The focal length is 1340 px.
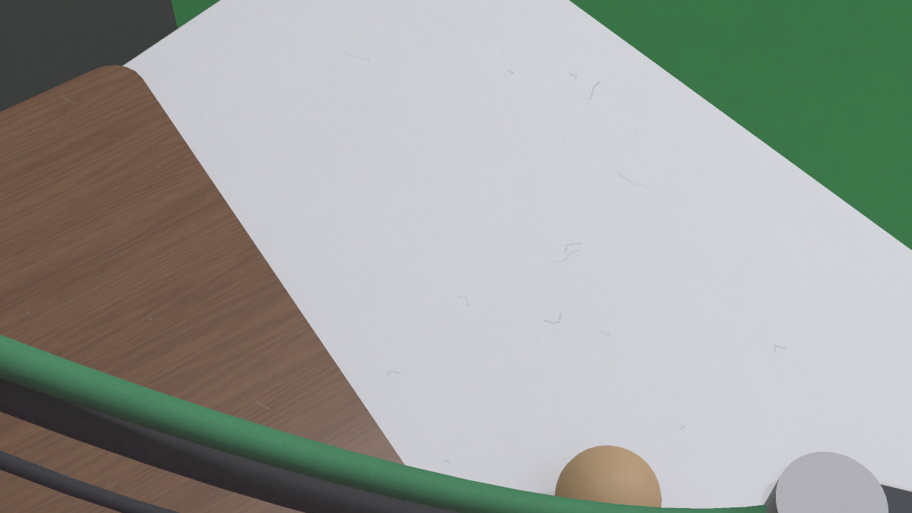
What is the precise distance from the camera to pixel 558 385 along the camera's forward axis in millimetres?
549

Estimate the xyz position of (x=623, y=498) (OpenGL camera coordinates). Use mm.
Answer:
(60, -87, -483)

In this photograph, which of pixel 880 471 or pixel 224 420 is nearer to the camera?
pixel 224 420

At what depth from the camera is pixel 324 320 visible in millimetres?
563

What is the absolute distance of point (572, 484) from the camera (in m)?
0.490

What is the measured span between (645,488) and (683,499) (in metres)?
0.042

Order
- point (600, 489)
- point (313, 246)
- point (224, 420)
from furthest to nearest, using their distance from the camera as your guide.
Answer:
point (313, 246), point (600, 489), point (224, 420)

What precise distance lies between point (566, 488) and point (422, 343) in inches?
3.86

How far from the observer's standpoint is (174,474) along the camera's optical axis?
524mm

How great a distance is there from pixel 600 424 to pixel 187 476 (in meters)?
0.260

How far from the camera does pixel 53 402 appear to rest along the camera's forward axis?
0.942 feet

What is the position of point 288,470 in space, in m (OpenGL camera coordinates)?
(-0.040, -0.051, -0.321)

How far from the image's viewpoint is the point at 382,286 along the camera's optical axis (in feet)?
1.877

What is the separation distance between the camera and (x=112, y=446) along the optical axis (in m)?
0.297

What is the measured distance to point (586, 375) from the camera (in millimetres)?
552

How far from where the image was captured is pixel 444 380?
54.9 cm

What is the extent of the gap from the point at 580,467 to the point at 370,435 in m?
0.090

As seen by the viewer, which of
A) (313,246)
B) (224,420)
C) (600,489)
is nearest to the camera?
(224,420)

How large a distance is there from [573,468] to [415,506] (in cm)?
16.9

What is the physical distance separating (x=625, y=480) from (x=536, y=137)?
0.189 meters

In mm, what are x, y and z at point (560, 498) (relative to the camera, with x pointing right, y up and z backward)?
(26, -59, -330)

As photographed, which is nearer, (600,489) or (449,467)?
(600,489)
